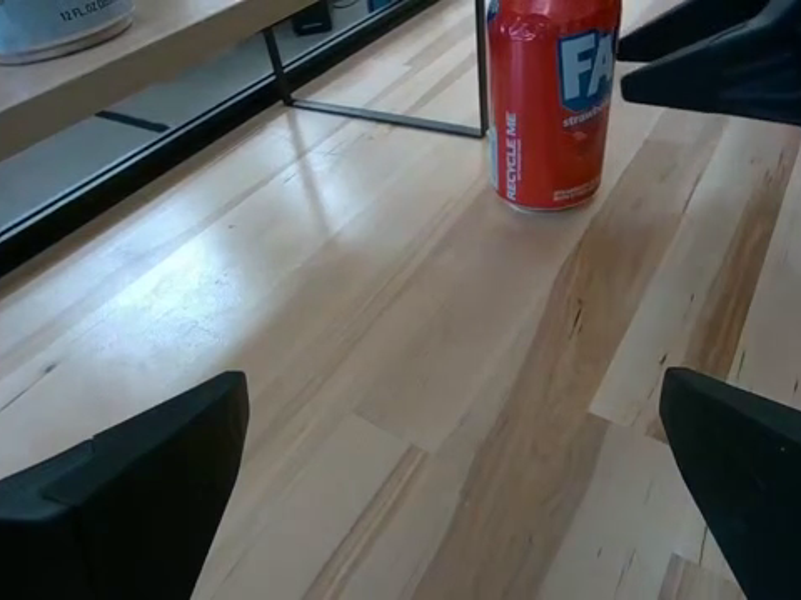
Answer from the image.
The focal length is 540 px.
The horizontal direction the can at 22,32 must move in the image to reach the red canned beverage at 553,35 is right.
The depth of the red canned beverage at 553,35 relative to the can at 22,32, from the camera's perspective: farther.
